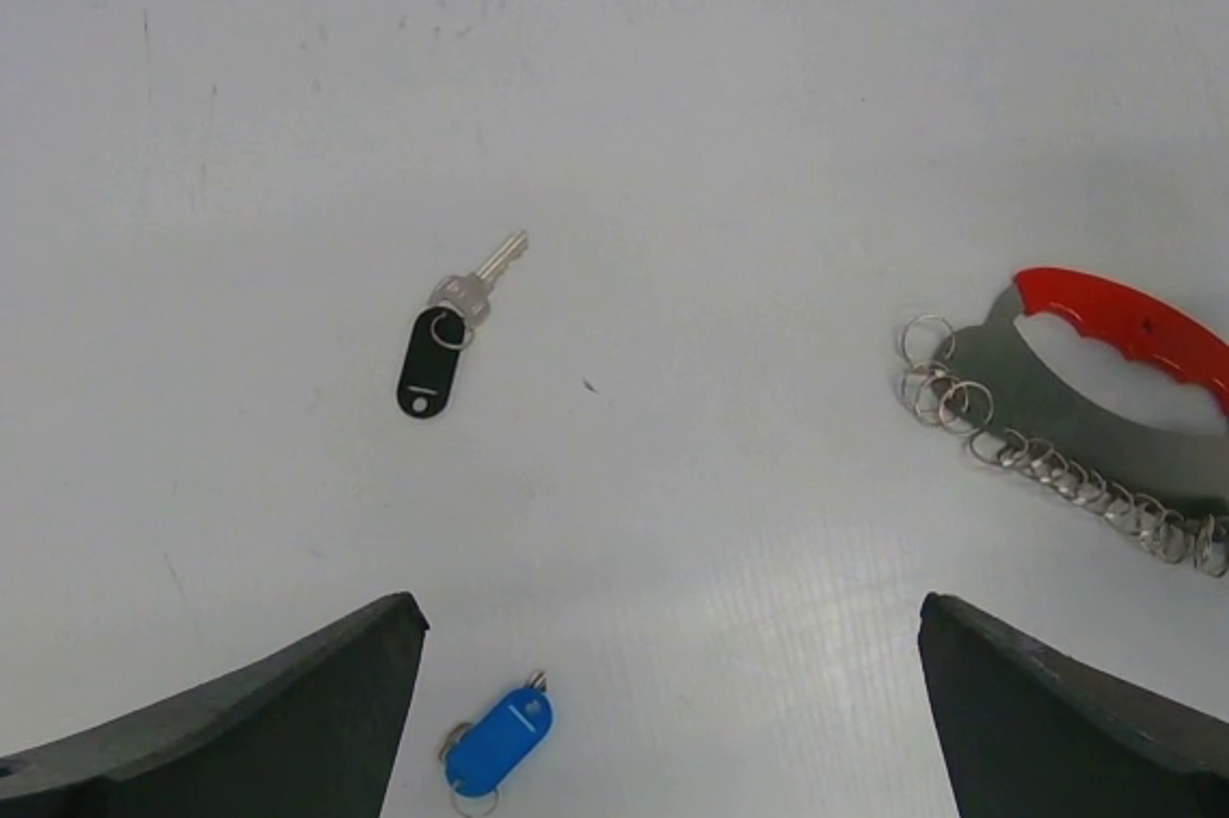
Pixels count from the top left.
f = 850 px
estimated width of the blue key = 2 centimetres.
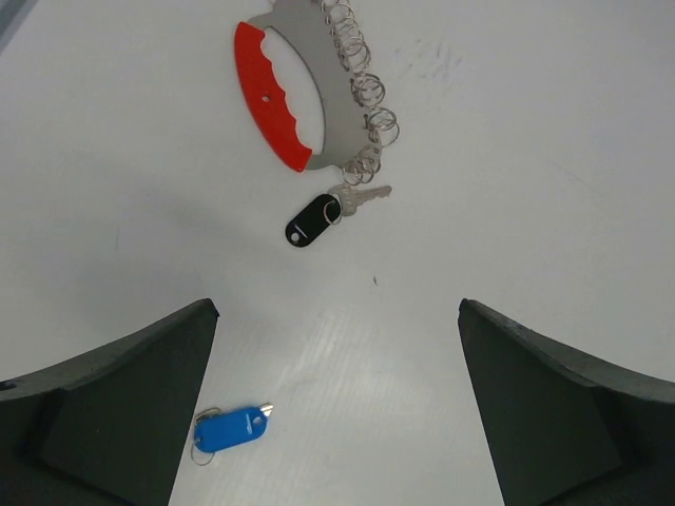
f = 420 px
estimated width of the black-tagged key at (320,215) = 2 centimetres.
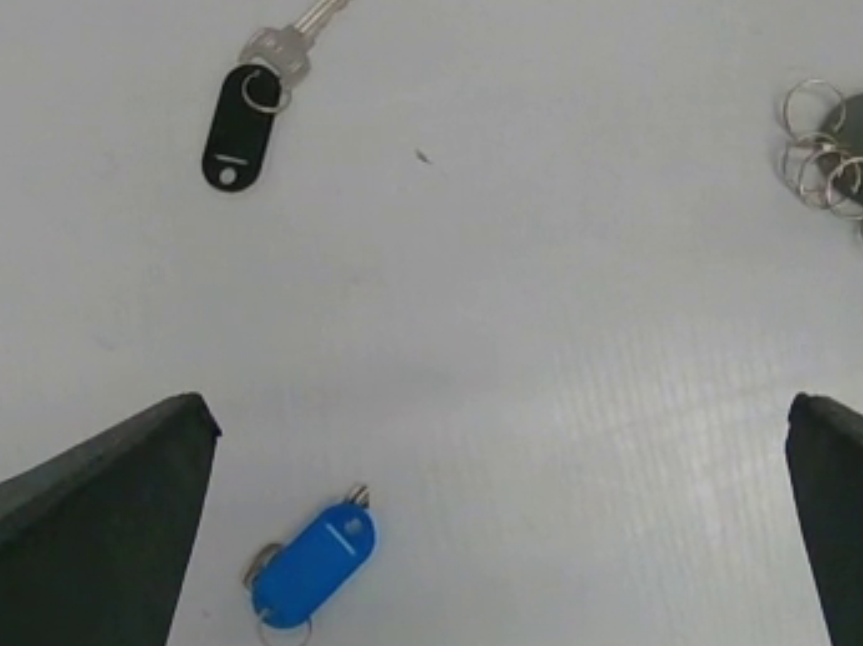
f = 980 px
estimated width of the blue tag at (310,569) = 2 centimetres.
